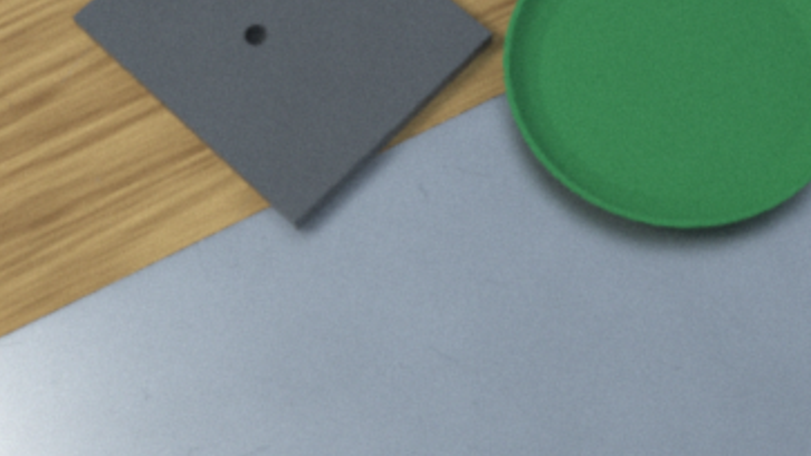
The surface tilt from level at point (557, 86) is 0 degrees.
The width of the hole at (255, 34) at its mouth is 0.4 inches.
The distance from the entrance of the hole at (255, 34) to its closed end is 0.3 inches.
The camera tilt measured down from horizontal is 70 degrees.
